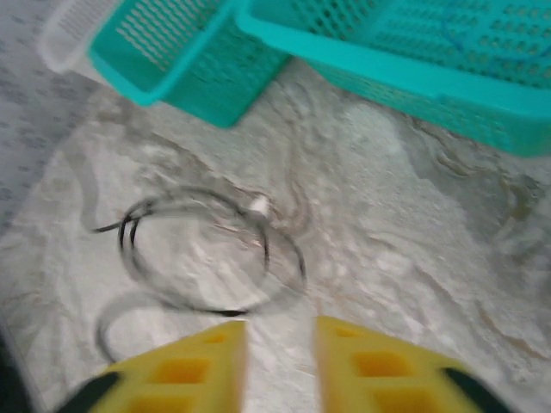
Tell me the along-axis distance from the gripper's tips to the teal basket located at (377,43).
Roughly 28.0cm.
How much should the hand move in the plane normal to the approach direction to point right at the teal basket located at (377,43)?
Right by 9.5cm, then up by 7.7cm.
